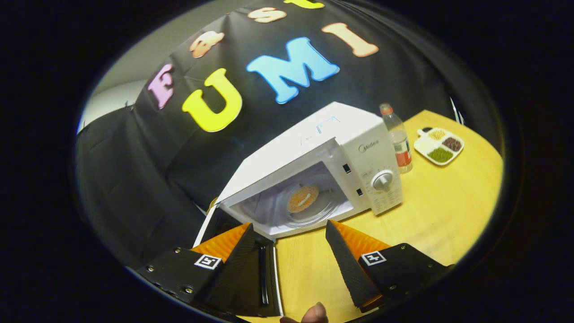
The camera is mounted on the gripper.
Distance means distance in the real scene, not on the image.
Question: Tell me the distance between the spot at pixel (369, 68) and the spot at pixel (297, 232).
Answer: about 0.771 m

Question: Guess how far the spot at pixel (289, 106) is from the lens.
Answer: about 0.562 m

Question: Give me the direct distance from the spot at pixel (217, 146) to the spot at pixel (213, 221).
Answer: about 0.518 m

